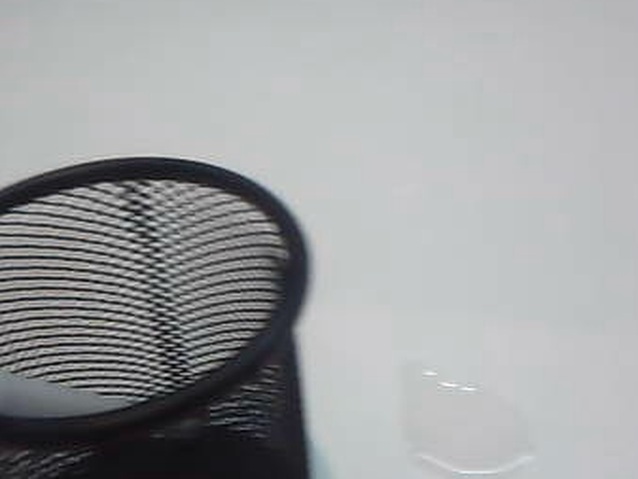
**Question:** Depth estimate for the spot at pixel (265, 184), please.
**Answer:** 38.3 centimeters.

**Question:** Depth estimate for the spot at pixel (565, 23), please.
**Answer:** 49.9 centimeters.

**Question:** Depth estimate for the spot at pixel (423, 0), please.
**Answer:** 54.0 centimeters.

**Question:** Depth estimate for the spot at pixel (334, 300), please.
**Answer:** 31.7 centimeters.

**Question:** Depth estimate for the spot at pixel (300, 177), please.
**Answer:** 38.5 centimeters.

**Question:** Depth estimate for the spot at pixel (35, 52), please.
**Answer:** 51.9 centimeters.

